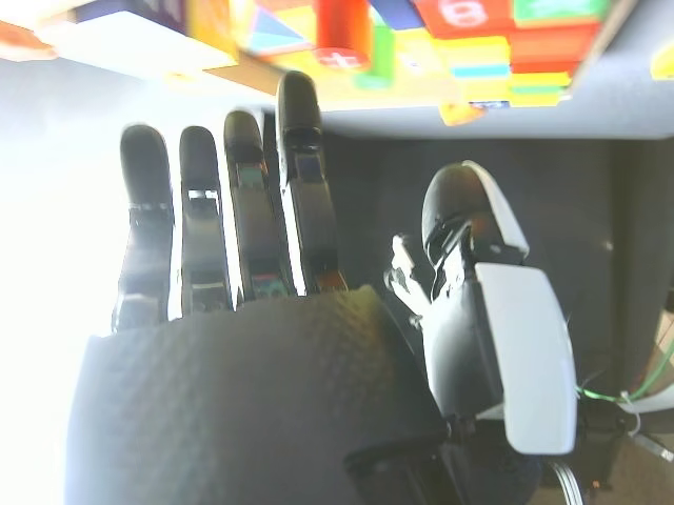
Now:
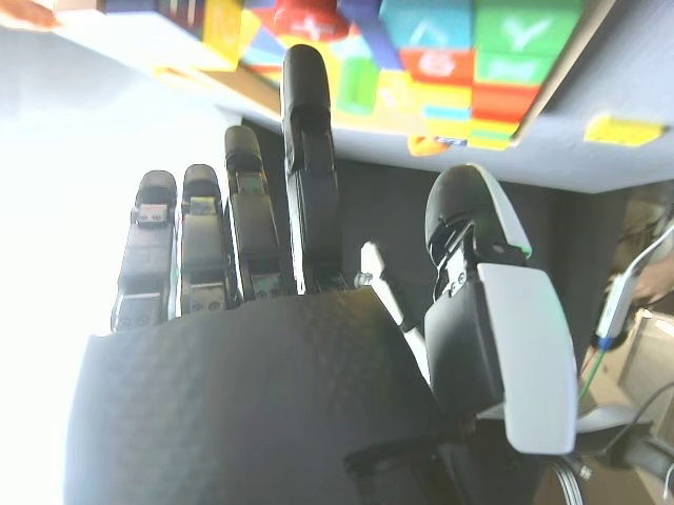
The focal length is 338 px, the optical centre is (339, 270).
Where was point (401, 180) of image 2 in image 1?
[437, 153]
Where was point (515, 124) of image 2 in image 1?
[569, 72]
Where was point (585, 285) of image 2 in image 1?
[655, 243]
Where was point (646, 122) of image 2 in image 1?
out of view
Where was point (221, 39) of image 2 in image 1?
[214, 31]
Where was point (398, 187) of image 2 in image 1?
[434, 161]
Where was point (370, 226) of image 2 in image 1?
[408, 206]
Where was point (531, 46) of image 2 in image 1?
out of view
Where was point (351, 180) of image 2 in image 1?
[383, 160]
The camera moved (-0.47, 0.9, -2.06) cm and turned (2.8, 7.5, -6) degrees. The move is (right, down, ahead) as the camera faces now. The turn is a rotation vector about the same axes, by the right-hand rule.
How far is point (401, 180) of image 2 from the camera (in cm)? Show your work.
Same point in image 1: (437, 153)
Lens distortion: small
Without the rotation = (437, 153) rotated by (-2.8, -7.5, 6) degrees = (400, 182)
Parallax in y = 182 - 180 = 2 px, too small to triangulate
Estimated depth: about 76.7 cm
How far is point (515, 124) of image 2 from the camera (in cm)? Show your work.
Same point in image 1: (569, 72)
Lens distortion: too large to triangulate
Estimated depth: about 19.7 cm
